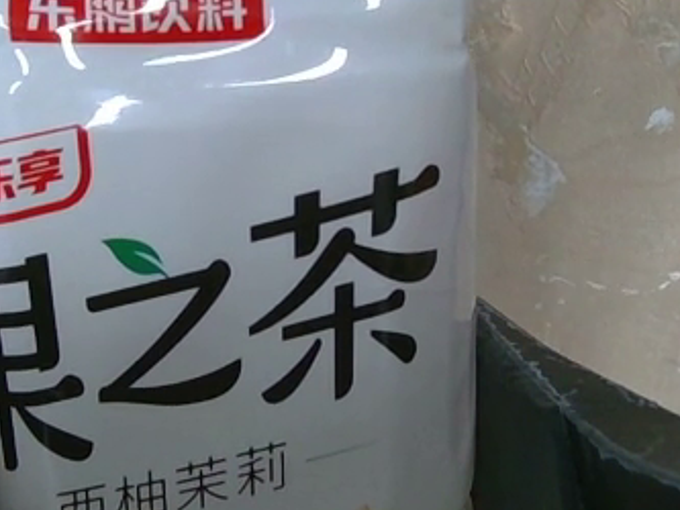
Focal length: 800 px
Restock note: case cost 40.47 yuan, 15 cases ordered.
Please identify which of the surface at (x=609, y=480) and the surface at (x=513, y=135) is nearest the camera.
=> the surface at (x=609, y=480)
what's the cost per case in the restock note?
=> 40.47 yuan
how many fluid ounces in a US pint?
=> 16 fluid ounces
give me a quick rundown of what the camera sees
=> A shiny white plastic package with large black Chinese characters fills most of the view, with red printed labels toward the upper left. To the right is a scuffed beige surface, with something dark in the lower right corner.
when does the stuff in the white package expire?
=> Can't tell from the photo.
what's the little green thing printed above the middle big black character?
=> It's a small green leaf graphic.
